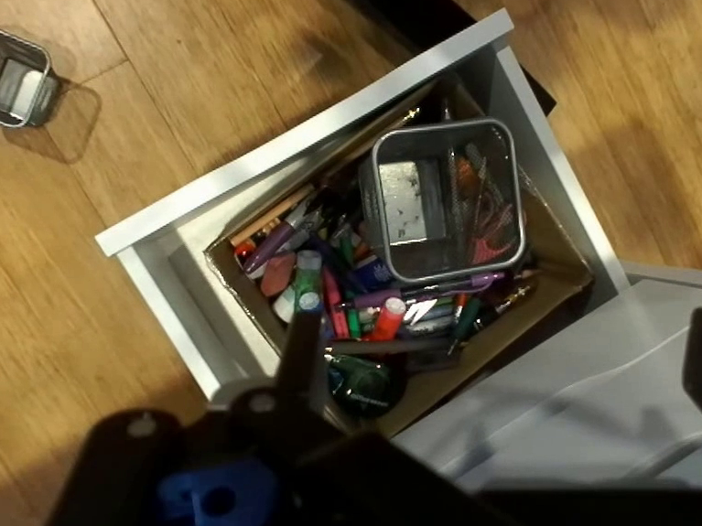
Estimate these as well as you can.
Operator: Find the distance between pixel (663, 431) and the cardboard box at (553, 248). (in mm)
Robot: 252 mm.
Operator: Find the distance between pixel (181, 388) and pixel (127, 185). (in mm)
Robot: 285 mm.
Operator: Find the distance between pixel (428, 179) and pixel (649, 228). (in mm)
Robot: 611 mm.
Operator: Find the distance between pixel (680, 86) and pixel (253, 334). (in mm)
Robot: 774 mm.
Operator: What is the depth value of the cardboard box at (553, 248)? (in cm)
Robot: 54.2 cm.
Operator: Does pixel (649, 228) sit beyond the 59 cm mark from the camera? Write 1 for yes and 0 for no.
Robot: 1
